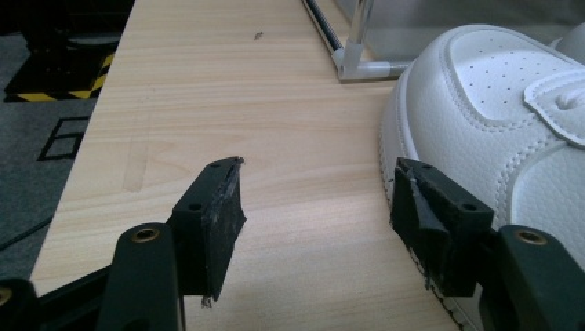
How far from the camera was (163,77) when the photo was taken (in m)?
0.21

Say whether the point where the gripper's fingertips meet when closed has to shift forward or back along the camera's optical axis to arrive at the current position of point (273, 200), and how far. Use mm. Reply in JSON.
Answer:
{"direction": "forward", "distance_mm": 35}

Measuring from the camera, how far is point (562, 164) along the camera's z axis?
0.09 m

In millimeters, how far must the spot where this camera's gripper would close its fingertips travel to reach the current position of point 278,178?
47

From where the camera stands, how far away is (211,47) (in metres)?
0.24

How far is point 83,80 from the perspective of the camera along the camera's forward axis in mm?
1149

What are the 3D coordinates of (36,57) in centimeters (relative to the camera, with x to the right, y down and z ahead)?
(-97.9, -41.5, 113.7)

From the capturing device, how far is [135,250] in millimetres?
62

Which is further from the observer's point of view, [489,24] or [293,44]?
[489,24]

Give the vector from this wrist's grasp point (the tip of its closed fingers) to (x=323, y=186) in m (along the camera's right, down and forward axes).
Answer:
(0.007, 0.004, 0.042)

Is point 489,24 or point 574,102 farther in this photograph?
point 489,24

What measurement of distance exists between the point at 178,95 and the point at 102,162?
0.07m

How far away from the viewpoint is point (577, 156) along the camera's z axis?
8.8cm

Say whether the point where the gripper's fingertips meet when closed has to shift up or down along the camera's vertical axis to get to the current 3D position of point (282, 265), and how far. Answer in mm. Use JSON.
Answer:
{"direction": "down", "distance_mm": 35}

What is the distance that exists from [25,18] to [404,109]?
1.42 meters

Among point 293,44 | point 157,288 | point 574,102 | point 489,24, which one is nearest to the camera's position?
point 157,288

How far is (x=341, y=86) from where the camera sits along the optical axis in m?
0.21

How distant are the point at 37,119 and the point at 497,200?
1.33m

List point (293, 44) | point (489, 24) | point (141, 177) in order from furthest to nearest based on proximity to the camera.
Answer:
point (489, 24) → point (293, 44) → point (141, 177)

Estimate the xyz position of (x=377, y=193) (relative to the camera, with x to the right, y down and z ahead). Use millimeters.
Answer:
(44, 15, 155)

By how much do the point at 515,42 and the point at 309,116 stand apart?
0.11 meters

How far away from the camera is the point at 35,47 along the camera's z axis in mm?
1114

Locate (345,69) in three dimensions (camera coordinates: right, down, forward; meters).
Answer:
(0.037, -0.067, 0.210)

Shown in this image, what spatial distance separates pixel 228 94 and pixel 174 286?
6.52 inches

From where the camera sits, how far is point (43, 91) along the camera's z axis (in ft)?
3.59

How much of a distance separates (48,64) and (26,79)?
9.5 centimetres

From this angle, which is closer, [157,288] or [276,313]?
[157,288]
